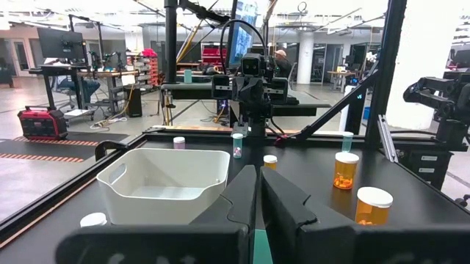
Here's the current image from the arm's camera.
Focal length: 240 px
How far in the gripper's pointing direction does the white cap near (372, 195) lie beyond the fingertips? Projected onto the approach axis, the distance from the fingertips to the white cap near (372, 195) comes to 20.4 cm.
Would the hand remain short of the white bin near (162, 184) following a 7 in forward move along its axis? Yes
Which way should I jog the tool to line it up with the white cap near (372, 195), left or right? To line up with the white cap near (372, 195), the gripper must shift right.
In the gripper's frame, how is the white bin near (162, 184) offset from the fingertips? Measured from the fingertips in gripper coordinates, the white bin near (162, 184) lies 15.6 cm left, 19.4 cm down and 30.3 cm forward.
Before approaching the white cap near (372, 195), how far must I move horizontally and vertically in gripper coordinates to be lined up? Aligning the claw with the white cap near (372, 195) in the tool frame takes 19.1 cm right and 15.1 cm down.
